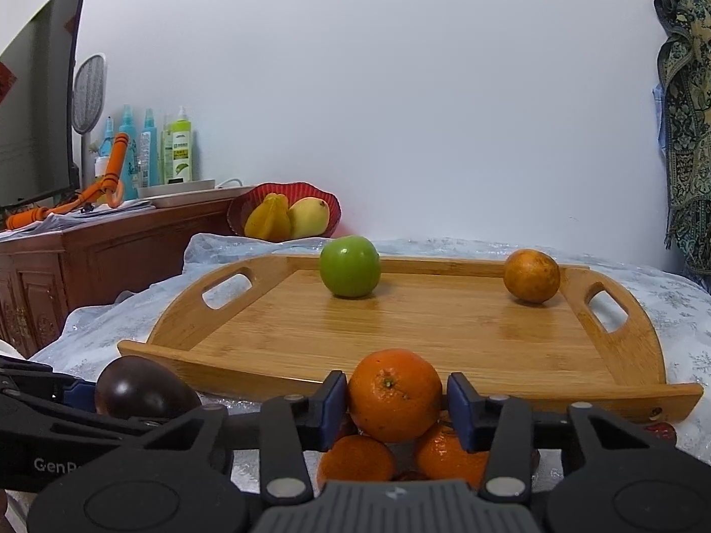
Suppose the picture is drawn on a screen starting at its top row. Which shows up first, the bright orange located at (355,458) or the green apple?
The green apple

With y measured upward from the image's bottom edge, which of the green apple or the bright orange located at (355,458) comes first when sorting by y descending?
The green apple

